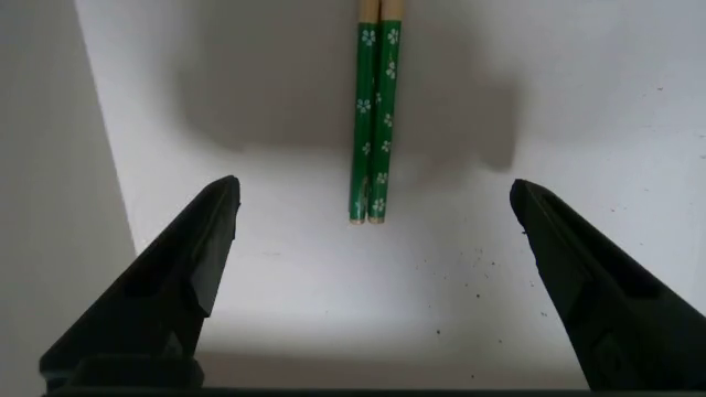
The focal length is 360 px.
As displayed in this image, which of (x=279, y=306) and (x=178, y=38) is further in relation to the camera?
(x=279, y=306)

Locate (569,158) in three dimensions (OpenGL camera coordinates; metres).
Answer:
(0.093, 0.017, -0.152)

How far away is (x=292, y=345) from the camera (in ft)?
0.63

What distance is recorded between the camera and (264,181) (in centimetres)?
16.0

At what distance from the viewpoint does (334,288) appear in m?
0.18

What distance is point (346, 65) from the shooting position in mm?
141

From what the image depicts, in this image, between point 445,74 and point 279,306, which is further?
point 279,306

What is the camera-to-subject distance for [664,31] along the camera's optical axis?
133 millimetres

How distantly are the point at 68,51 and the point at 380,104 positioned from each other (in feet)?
0.38

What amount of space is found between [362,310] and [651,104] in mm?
154

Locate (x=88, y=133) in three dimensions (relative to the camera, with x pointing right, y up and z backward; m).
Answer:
(-0.104, 0.025, -0.142)

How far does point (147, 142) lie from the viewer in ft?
0.51

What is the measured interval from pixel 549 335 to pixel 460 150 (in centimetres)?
11.1

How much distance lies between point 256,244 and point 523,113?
13.1cm

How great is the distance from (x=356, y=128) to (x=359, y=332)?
0.11 metres

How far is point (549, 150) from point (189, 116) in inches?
5.98

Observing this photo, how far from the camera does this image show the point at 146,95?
14.6 centimetres

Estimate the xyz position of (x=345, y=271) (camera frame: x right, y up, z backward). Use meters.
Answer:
(-0.002, -0.036, -0.176)

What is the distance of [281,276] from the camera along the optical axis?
7.00 inches

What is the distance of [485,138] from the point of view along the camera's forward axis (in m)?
0.15
